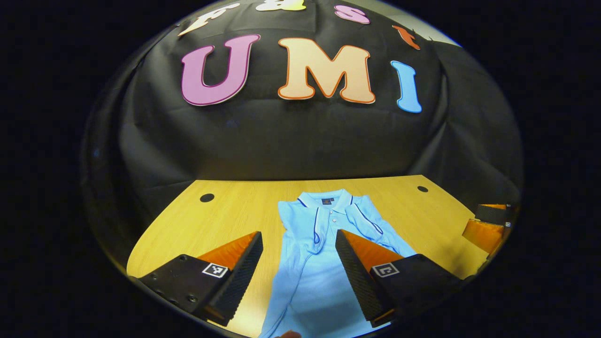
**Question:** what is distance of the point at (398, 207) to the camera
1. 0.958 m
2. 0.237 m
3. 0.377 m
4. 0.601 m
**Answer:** 3

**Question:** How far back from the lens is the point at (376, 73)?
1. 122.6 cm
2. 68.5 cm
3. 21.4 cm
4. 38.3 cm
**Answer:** 4

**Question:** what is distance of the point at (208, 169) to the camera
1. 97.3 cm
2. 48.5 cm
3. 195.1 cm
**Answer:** 2

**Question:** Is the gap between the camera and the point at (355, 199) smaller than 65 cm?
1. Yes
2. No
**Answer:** 1

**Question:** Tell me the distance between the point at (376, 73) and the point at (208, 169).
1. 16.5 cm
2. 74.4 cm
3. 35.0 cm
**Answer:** 2

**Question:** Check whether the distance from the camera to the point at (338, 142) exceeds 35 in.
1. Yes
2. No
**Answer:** 2

